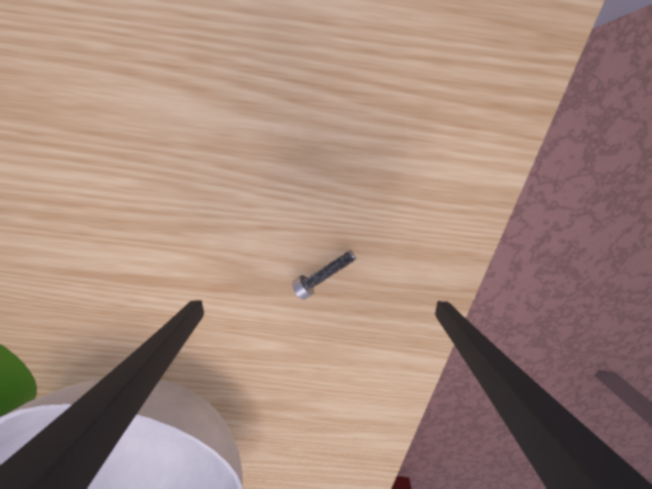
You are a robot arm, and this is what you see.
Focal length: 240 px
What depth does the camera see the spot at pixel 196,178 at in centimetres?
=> 14.1 centimeters
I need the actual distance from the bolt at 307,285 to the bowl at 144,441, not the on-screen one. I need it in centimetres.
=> 24.6 centimeters
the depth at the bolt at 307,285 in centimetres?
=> 15.7 centimeters
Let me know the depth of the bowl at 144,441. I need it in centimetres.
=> 23.7 centimeters
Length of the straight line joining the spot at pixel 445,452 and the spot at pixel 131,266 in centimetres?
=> 249.4 centimeters
